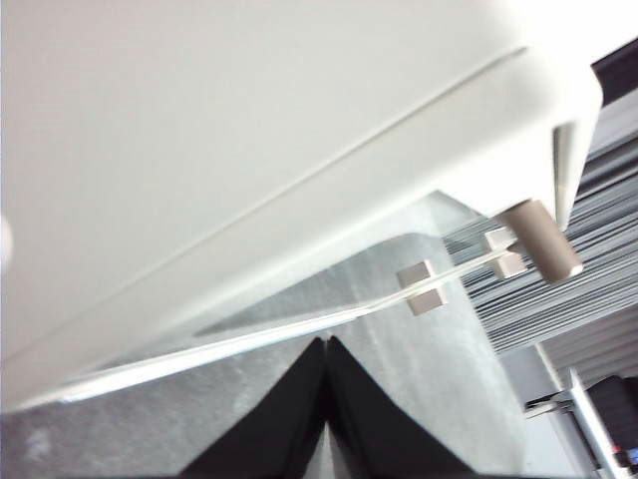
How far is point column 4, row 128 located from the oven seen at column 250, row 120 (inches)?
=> 3.7
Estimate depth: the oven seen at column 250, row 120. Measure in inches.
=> 3.8
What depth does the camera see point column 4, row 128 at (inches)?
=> 5.5
